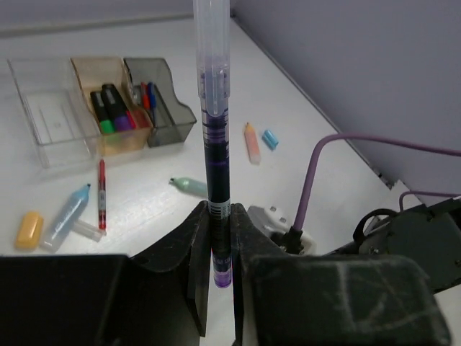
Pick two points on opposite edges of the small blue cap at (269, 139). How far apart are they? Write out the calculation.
Actual size: about 4.0 cm
Edge pixels: (264, 133), (276, 147)
Apparent size = sqrt((276 - 264)^2 + (147 - 133)^2) = 18 px
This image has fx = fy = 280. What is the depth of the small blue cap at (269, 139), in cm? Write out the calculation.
Distance from the camera = focal length * actual size / apparent size = 280 * 4.0 / 18 = 62.2 cm
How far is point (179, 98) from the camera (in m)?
0.59
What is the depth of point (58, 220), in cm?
37.2
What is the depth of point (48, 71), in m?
0.49
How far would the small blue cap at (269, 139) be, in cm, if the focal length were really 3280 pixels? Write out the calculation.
Distance from the camera = focal length * actual size / apparent size = 3280 * 4.0 / 18 = 728.9 cm
